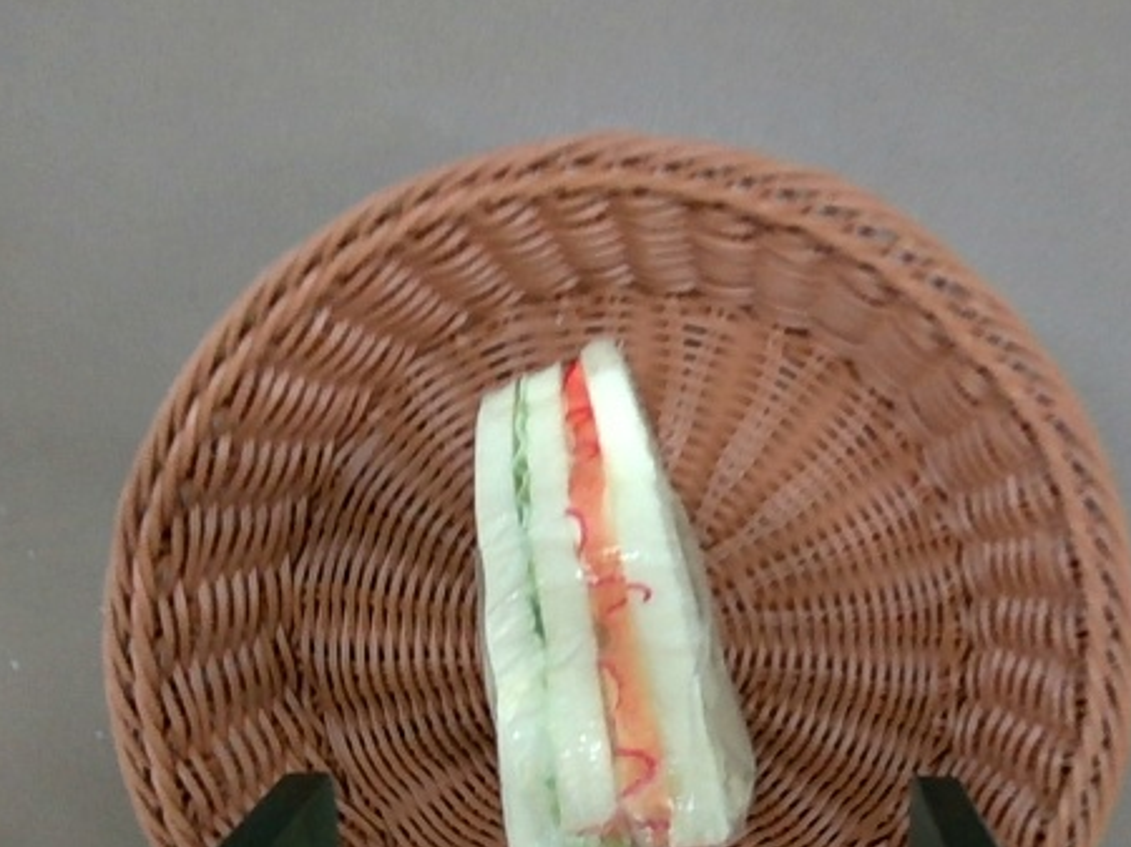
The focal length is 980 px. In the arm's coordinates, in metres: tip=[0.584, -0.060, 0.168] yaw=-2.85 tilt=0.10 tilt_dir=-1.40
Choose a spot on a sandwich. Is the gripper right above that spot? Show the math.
Sandwich: at (599, 647)
Going straight down, the gripper lands at: (644, 700)
Gap right in the image ≈ -0.010 m
Gap up in the image ≈ 0.010 m
Image right, in the arm's axes = (cos(yaw), sin(yaw)) = (cos(-2.85), sin(-2.85)) = (-0.958, -0.287)
Image up, in the arm's axes = (-sin(yaw), cos(yaw)) = (0.287, -0.958)
Move = gap right × image right + gap up × image up = -0.010 × (-0.958, -0.287) + 0.010 × (0.287, -0.958) = (0.012, -0.007) m
Goal = tip + move = (0.584, -0.060) + (0.012, -0.007) = (0.596, -0.067) m
Length of the move = √(0.012² + (-0.007)²) = 0.014 m
Lined up (within 0.02 m)? 0.014 < 0.02, so yes
